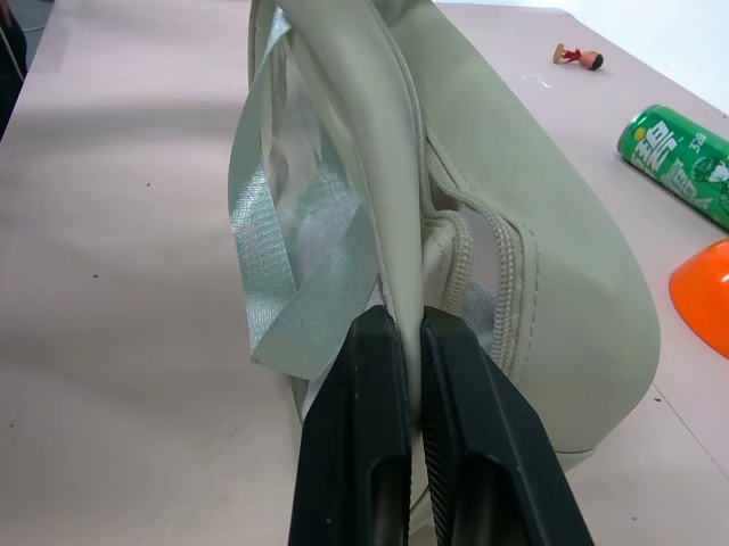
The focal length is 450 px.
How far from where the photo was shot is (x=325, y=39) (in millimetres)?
114

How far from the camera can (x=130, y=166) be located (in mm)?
333

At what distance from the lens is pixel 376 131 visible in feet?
0.34

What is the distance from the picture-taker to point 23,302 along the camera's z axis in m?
0.24

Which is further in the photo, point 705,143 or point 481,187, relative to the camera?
point 705,143

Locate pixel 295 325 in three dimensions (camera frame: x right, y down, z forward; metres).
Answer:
(-0.019, 0.016, 0.135)

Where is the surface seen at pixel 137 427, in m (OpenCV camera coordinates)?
(-0.103, 0.072, 0.205)

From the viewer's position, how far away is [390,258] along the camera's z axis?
9.1 centimetres

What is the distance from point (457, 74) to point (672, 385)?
0.782ft

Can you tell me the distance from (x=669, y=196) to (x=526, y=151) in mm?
364

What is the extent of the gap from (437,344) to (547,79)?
23.22 inches

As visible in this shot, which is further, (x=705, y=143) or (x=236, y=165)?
(x=705, y=143)

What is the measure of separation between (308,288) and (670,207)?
0.40 m

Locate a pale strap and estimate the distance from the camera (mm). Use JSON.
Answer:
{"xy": [382, 181], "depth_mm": 98}

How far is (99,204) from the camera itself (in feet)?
0.99

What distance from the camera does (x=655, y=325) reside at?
0.10 metres

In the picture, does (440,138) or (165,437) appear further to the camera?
(165,437)

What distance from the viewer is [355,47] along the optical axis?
11.2cm

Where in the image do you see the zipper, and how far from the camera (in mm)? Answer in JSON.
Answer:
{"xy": [456, 228], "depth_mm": 103}
